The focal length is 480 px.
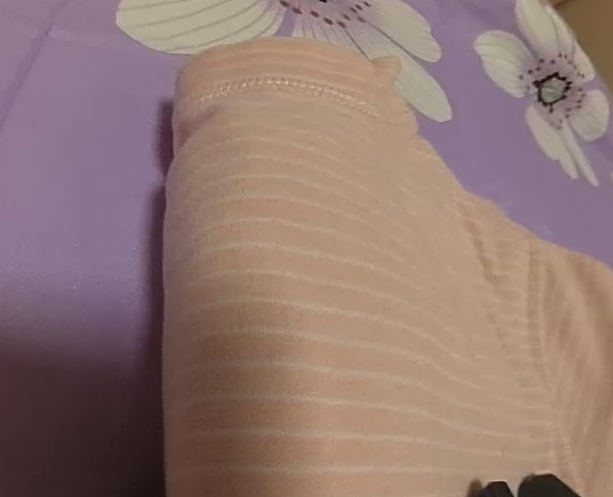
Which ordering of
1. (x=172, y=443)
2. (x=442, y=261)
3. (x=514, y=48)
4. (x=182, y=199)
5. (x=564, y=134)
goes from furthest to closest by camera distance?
(x=564, y=134), (x=514, y=48), (x=442, y=261), (x=182, y=199), (x=172, y=443)

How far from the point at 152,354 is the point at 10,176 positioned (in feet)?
0.202

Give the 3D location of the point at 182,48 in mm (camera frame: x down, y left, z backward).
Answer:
(-79, 48, -169)

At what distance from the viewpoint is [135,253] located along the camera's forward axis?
0.387 ft

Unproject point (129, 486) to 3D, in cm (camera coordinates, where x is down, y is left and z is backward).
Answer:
(4.8, 4.0, -8.8)

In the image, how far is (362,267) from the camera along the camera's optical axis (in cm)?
9.8

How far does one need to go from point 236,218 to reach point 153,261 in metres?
0.040

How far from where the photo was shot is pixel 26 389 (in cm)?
8.6

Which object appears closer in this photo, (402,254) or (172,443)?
(172,443)

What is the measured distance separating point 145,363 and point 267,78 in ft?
0.249

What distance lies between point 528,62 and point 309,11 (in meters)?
0.303

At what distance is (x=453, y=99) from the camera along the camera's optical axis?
300 mm

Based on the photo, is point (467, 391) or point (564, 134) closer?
point (467, 391)

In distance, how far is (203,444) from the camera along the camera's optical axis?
0.241ft

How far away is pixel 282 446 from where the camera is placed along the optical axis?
0.073 m

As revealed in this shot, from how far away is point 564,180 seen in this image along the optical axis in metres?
0.388

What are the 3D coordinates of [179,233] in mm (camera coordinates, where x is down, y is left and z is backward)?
(-4, 25, -94)

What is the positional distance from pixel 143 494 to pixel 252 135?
0.081 m

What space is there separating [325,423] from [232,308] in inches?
1.02

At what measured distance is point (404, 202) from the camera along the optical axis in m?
0.123

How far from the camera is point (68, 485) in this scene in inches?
3.17

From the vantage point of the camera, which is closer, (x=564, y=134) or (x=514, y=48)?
(x=514, y=48)

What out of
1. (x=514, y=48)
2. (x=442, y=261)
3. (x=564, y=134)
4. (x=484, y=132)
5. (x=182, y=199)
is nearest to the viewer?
(x=182, y=199)
